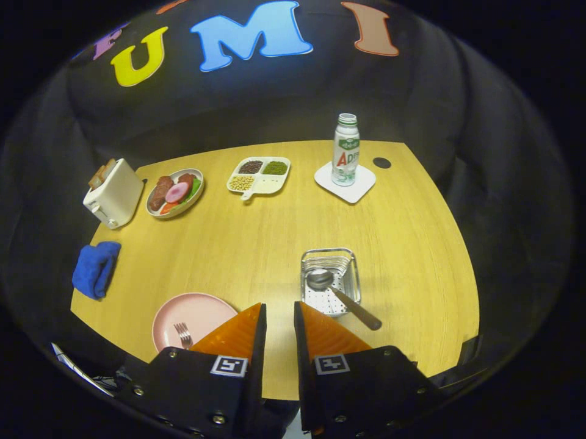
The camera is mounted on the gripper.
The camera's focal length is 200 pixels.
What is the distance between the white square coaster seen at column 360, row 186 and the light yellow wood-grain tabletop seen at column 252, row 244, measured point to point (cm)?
32.0
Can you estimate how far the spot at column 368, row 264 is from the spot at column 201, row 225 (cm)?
39.8
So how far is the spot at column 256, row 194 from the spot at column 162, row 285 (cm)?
35.5
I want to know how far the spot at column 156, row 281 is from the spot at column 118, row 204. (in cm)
31.1
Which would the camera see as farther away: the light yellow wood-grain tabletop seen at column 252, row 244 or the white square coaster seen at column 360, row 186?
white square coaster
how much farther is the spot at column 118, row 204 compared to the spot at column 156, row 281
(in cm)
6.3
